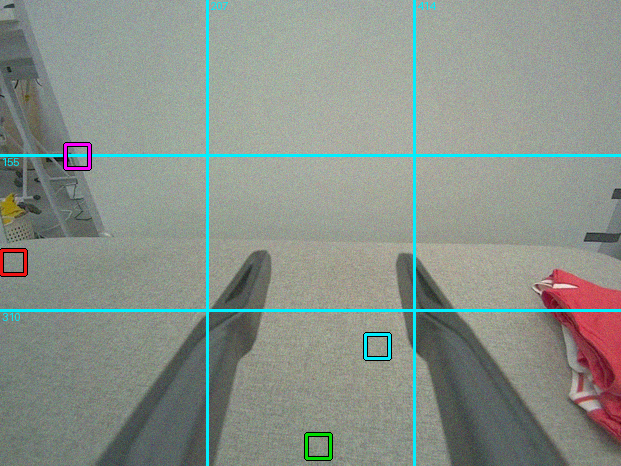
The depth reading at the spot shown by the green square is 8 inches.
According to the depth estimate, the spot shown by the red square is 19 inches from the camera.
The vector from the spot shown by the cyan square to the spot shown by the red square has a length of 22 inches.
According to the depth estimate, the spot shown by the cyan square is 11 inches from the camera.
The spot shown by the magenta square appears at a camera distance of 31 inches.
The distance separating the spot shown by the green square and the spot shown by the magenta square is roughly 34 inches.
